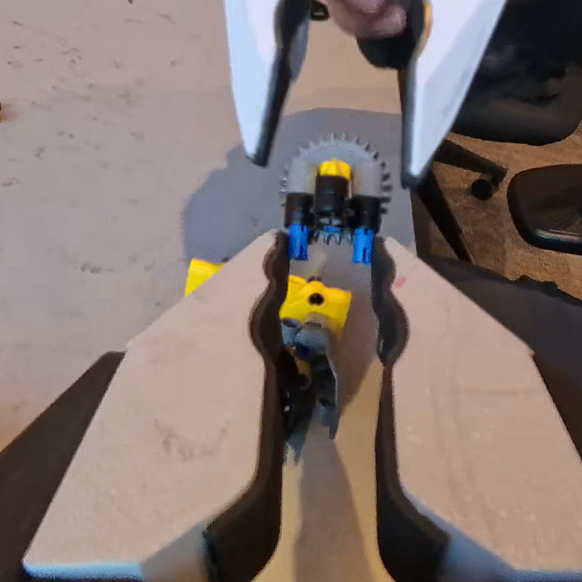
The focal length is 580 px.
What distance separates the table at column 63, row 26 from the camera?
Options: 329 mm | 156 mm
329 mm

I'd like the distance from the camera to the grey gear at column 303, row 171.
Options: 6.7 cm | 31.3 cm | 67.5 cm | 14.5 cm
14.5 cm

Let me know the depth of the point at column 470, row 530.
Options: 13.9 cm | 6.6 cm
6.6 cm

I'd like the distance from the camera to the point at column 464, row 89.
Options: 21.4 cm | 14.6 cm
14.6 cm

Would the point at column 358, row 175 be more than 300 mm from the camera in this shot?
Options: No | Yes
No

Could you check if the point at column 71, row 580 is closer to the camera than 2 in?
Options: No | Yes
No

